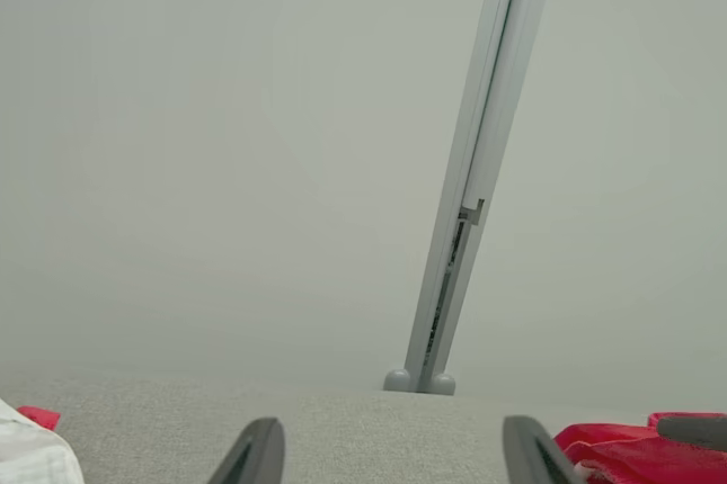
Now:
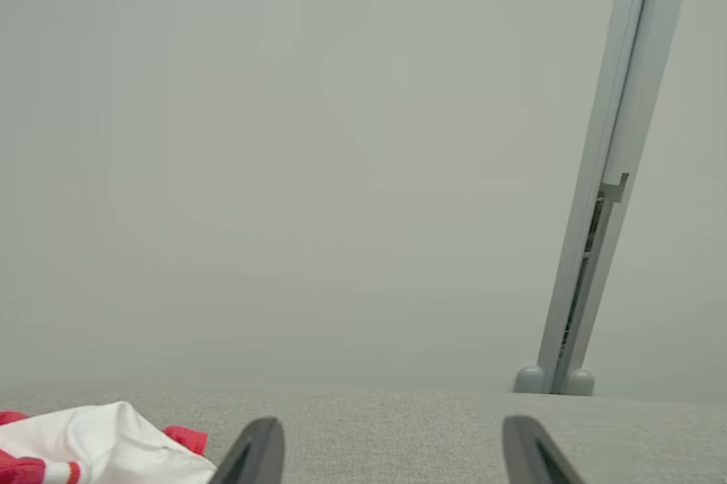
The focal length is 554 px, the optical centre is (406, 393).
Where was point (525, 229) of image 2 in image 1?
[393, 242]
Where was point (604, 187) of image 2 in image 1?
[464, 210]
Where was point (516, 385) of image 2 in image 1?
[386, 385]
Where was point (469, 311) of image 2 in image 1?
[341, 315]
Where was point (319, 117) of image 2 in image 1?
[196, 120]
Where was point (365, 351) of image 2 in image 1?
[239, 350]
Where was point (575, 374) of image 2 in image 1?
[439, 378]
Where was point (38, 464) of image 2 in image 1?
out of view
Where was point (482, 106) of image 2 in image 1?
[355, 126]
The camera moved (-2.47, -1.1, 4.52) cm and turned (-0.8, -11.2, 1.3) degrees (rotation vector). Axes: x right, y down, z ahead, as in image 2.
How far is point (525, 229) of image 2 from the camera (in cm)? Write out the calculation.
Same point in image 1: (393, 242)
Lens distortion: small
Corrected for the turn = (393, 242) rotated by (0.8, 11.2, -1.3) degrees = (499, 231)
Shift in x = 499 - 525 = -26 px
Pixels from centre = 499 - 406 = 93 px
Depth = (focal length * move right - pixels from centre * move ahead) / shift = (554 * (-2.47) - 93 * 4.52) / (-26) = (-1368.38 - 420.36) / (-26) = -1788.74 / (-26) = 68.8 cm
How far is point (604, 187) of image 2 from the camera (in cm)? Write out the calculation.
Same point in image 1: (464, 210)
Lens distortion: small
Corrected for the turn = (464, 210) rotated by (0.8, 11.2, -1.3) degrees = (573, 191)
Shift in x = 573 - 604 = -31 px
Pixels from centre = 573 - 406 = 167 px
Depth = (focal length * move right - pixels from centre * move ahead) / shift = (554 * (-2.47) - 167 * 4.52) / (-31) = (-1368.38 - 754.84) / (-31) = -2123.22 / (-31) = 68.5 cm
